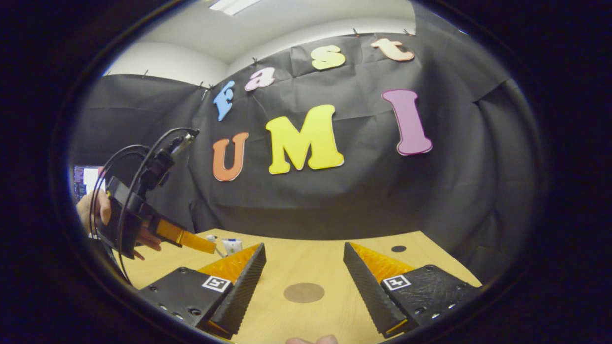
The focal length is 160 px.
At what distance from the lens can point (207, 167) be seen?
1.01 metres

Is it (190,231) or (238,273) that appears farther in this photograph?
(190,231)

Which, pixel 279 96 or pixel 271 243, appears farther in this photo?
pixel 279 96

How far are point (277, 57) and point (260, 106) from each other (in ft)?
1.73

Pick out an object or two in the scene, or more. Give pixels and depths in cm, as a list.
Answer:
- coaster (304, 292): 27.1 cm

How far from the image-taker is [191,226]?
100.4 cm

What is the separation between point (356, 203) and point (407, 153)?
0.28m

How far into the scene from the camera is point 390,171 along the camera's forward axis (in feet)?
1.69

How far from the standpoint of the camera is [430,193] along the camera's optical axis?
0.45 m

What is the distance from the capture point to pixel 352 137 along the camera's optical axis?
23.44 inches

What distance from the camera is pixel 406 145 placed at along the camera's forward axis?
1.586 feet

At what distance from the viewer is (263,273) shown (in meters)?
0.37

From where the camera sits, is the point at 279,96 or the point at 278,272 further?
the point at 279,96

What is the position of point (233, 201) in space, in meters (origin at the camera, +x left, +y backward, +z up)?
(0.412, -0.827, -0.189)

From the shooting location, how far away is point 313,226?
630mm

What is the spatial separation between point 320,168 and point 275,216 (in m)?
0.32

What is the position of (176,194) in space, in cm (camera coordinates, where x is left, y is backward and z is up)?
(103.6, -94.1, -20.0)

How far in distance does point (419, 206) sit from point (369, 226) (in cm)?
21.6
